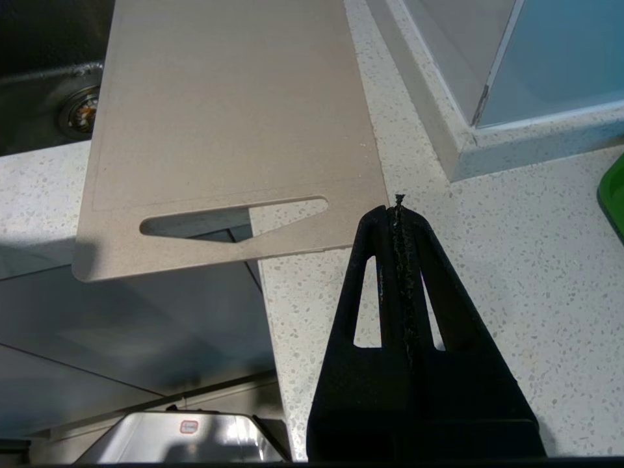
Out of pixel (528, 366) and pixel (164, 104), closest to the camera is pixel (528, 366).
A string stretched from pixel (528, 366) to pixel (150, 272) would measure 28 centimeters.
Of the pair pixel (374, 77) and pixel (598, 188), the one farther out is pixel (374, 77).
